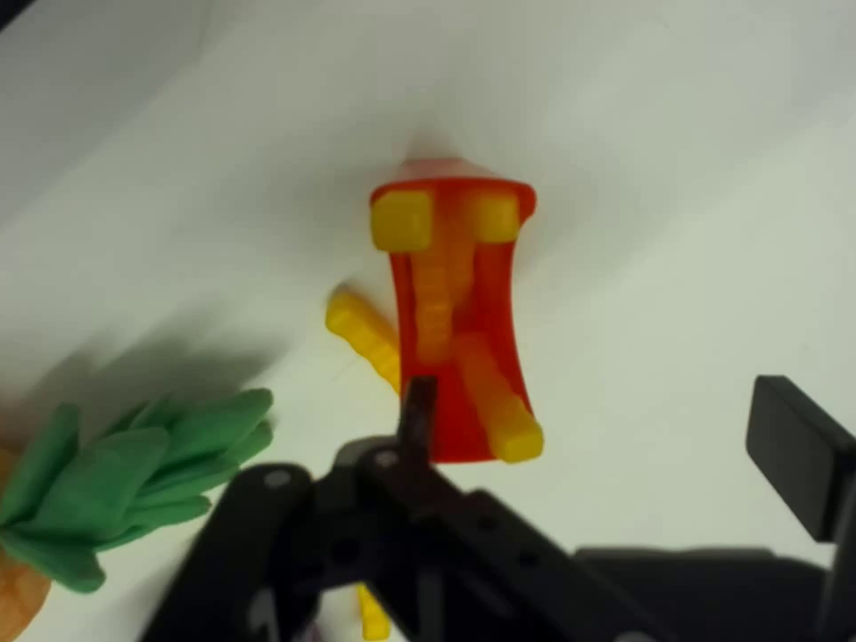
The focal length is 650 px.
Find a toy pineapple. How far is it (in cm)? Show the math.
Position in the image: (4, 522)
Edges: (73, 406), (87, 591)
Span in the image = √((87 − 73)² + (591 − 406)²) = 186 px
Actual span ≈ 5.5 cm
Depth = focal length × actual span ÷ span in the image = 650 × 5.5 ÷ 186 = 19.2 cm
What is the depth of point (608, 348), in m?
0.243
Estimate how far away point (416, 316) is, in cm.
17.6
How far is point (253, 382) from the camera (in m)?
0.232
